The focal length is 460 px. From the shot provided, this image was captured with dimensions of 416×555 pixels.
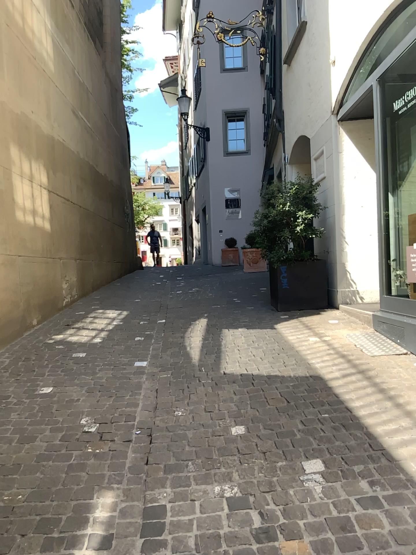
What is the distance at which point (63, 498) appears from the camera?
2082mm

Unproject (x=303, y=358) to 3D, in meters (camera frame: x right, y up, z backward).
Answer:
(0.77, -0.67, -3.80)

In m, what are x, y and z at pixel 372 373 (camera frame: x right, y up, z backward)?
(1.19, -0.70, -3.37)

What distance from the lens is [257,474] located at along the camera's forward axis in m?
2.20

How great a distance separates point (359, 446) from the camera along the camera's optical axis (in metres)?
2.36

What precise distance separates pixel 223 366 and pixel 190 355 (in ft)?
1.51

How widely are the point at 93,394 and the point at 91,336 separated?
169 cm

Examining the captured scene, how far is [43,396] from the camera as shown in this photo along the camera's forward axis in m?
3.20

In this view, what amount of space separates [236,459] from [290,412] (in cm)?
60

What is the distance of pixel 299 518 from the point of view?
1.88 meters

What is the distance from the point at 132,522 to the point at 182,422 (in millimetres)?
908

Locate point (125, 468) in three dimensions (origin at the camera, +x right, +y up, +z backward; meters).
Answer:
(-0.42, -0.96, -2.32)

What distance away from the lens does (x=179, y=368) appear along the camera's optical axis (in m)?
3.77

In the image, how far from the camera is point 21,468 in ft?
7.59

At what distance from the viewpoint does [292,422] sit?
8.77 ft

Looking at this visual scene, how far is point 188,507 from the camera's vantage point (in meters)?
1.99

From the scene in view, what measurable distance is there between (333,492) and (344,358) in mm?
1818
